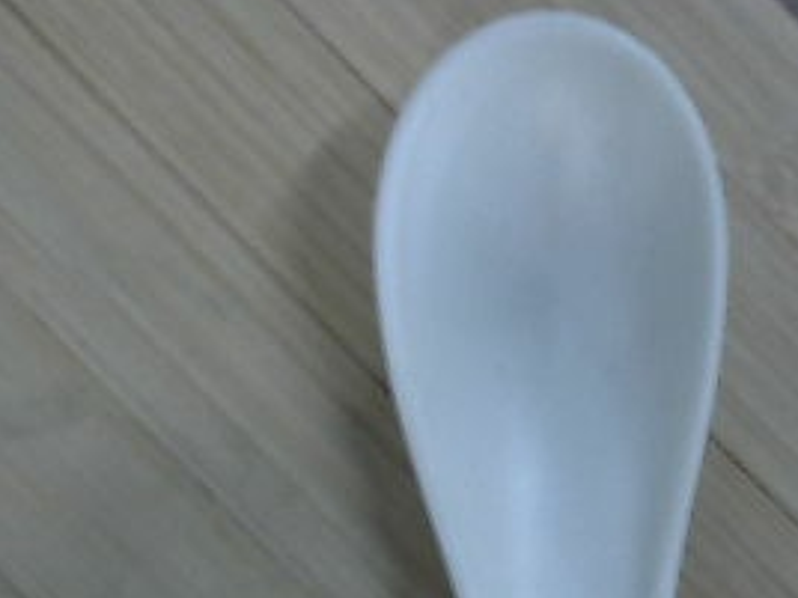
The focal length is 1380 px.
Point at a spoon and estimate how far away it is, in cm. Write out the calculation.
Location: (546, 239)
Endpoints: (418, 476), (695, 476)
Span in pixels = 695 - 418 = 277 px
Real span ≈ 2.9 cm
Distance from the camera = focal length * real span / span in pixels = 1380 * 2.9 / 277 = 14.4 cm
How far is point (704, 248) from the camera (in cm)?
14.7
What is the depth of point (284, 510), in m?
0.154
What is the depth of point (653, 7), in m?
0.159
